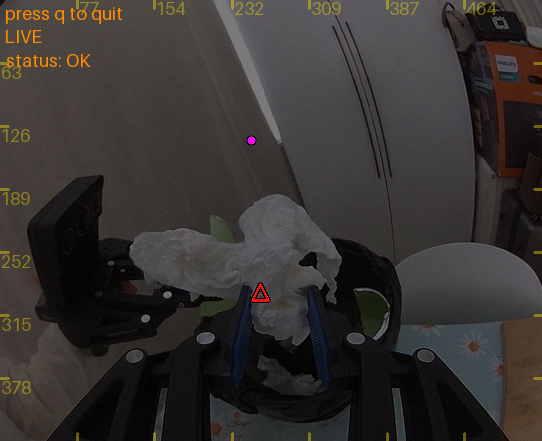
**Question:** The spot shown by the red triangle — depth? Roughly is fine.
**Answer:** About 11 centimeters from the camera.

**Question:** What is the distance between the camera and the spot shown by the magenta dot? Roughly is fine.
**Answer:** 104 centimeters from the camera.

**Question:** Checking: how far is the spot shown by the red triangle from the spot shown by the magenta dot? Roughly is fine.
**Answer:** Estimated: 101 centimeters.

